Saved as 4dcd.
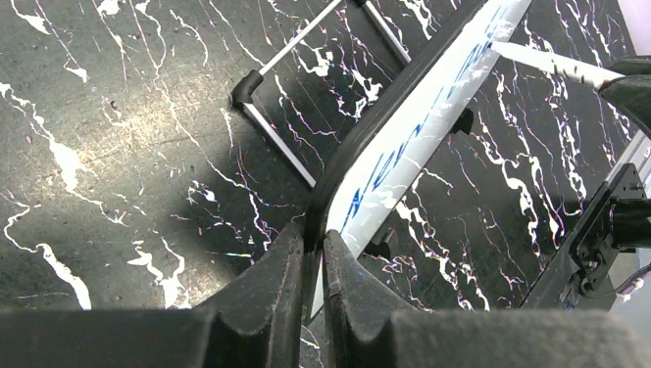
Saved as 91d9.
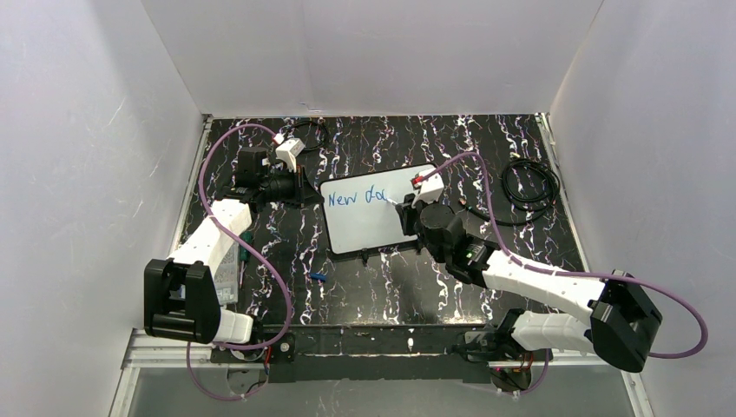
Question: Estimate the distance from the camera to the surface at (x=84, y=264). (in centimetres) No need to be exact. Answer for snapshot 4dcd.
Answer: ~24cm

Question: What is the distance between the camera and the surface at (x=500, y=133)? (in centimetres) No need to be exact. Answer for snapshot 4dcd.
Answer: ~45cm

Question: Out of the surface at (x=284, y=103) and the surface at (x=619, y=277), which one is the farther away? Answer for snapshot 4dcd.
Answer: the surface at (x=619, y=277)

